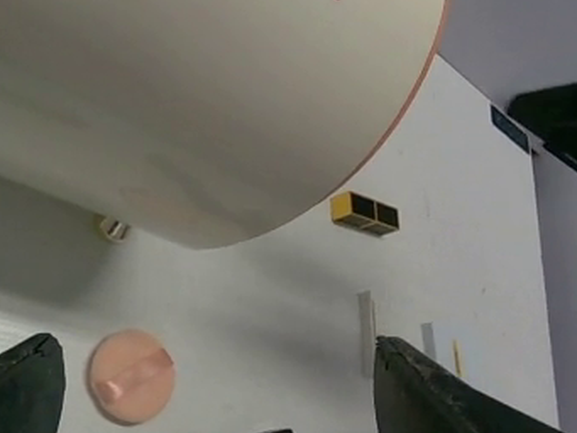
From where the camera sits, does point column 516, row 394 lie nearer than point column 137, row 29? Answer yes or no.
No
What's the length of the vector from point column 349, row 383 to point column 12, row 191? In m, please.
0.322
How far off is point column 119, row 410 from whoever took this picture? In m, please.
0.391
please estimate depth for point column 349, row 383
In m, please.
0.567
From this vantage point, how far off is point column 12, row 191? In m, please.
0.392
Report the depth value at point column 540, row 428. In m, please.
0.093
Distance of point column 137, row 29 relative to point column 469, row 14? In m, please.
0.653
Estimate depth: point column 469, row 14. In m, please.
0.804
